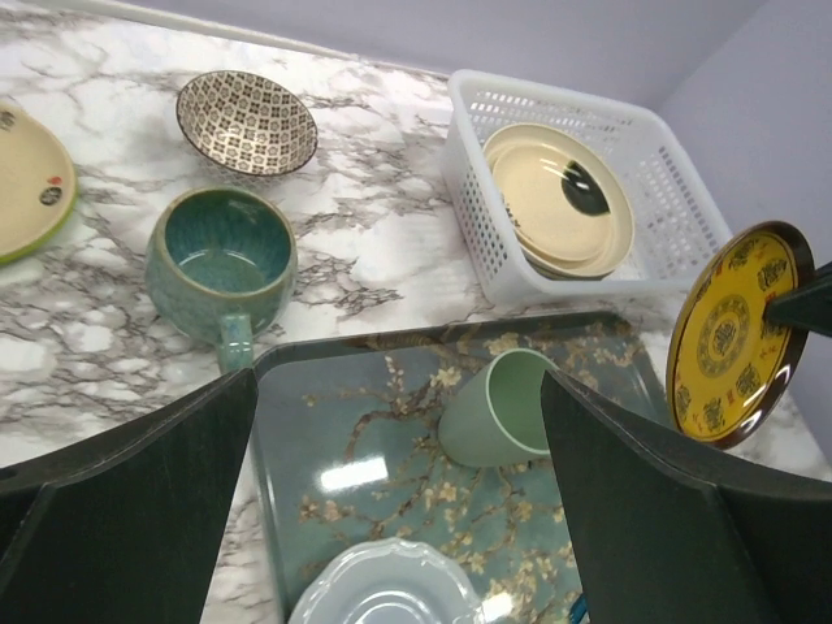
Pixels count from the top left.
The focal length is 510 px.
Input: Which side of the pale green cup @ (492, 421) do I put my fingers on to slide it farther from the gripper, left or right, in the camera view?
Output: left
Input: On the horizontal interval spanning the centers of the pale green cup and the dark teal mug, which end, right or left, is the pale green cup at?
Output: right
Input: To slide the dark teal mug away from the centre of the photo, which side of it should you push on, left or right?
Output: right
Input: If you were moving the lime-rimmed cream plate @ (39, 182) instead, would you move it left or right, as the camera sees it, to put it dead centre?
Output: right
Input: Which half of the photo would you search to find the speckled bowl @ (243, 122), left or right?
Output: left
